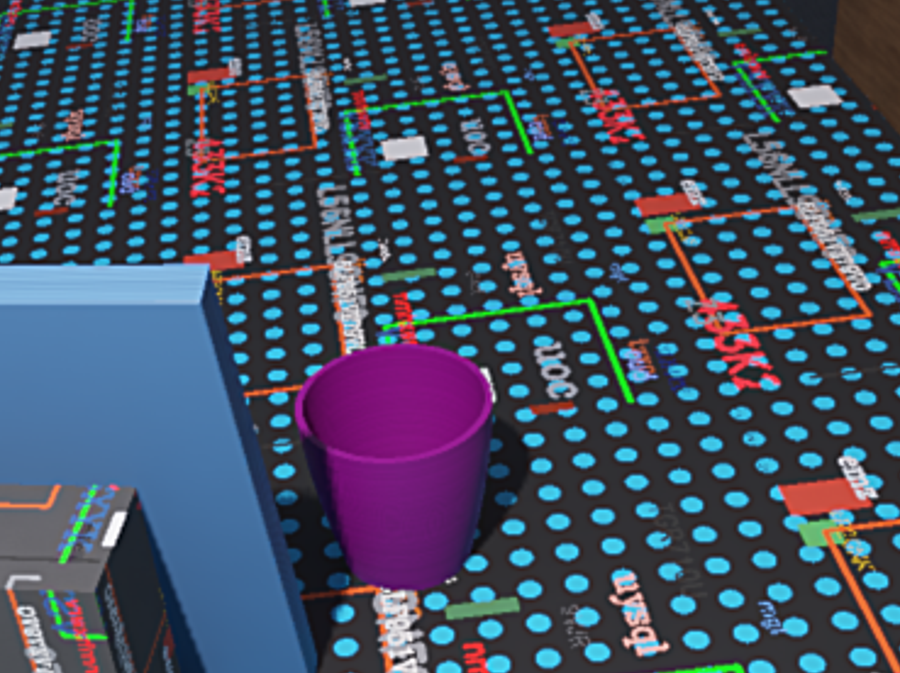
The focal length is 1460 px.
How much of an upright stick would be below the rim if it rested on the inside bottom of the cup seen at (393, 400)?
around 71 mm
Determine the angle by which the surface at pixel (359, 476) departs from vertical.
around 4 degrees
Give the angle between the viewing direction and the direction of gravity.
around 56 degrees
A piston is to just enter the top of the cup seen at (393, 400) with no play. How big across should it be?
around 68 mm
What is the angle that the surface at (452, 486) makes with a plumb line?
around 7 degrees
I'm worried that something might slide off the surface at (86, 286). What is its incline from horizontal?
around 13 degrees
